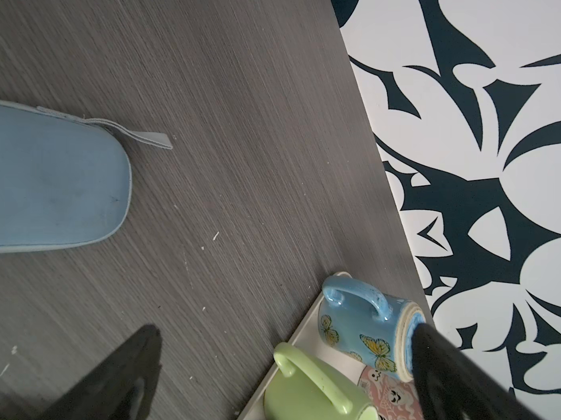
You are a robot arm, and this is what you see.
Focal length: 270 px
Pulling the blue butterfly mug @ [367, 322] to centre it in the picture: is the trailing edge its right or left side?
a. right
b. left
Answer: a.
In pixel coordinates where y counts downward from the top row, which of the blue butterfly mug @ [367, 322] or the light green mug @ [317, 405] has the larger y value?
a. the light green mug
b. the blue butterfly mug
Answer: a.
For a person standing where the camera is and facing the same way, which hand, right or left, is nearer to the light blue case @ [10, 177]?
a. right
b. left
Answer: b.
